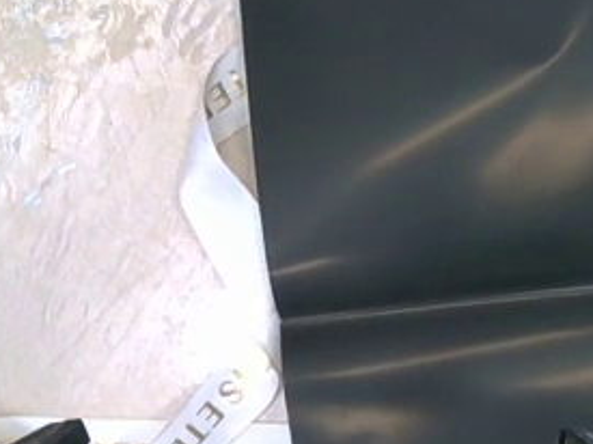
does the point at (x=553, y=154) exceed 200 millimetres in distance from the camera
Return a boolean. true
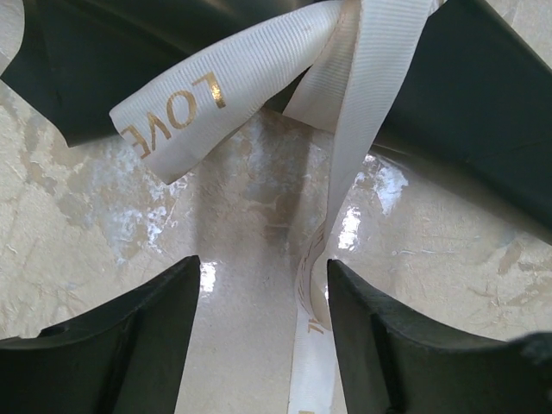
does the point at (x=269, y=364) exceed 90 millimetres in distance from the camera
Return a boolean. true
